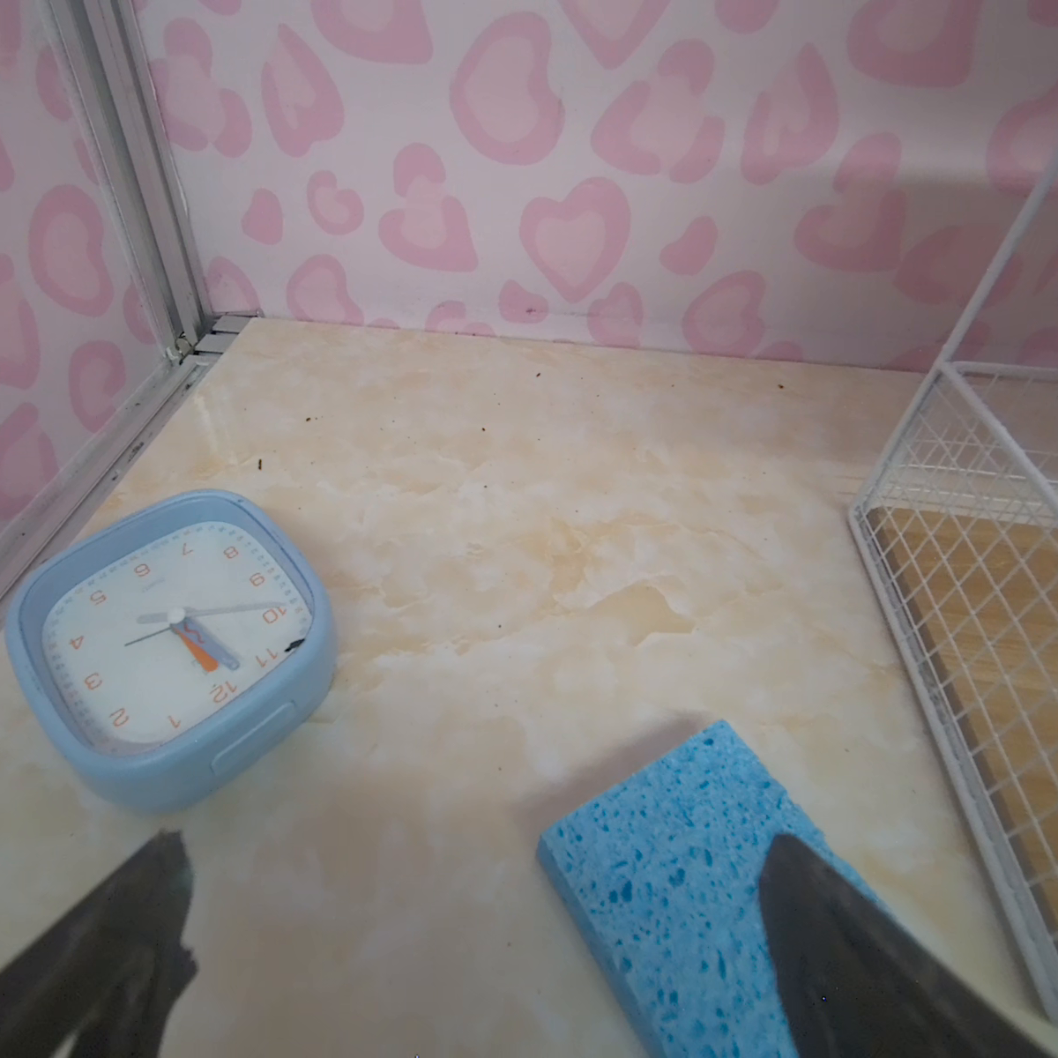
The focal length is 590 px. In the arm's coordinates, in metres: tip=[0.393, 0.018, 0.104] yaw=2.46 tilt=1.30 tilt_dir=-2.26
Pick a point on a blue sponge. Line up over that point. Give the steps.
Blue sponge: pixel (679, 880)
Spot straight below the gripper: (462, 1008)
Offset right in the image ≈ 0.061 m
Offset up in the image ≈ 0.025 m
Image right, in the arm's axes = (cos(yaw), sin(yaw)) = (cos(2.46), sin(2.46)) = (-0.777, 0.630)
Image up, in the arm's axes = (-sin(yaw), cos(yaw)) = (-0.630, -0.777)
Move = offset right × image right + offset up × image up = 0.061 × (-0.777, 0.630) + 0.025 × (-0.630, -0.777) = (-0.063, 0.019) m
Target = tip + move = (0.393, 0.018) + (-0.063, 0.019) = (0.330, 0.037) m
Distance to move = √((-0.063)² + 0.019²) = 0.066 m
Lined up to begin with (within 0.02 m)? 0.066 ≥ 0.02, so no
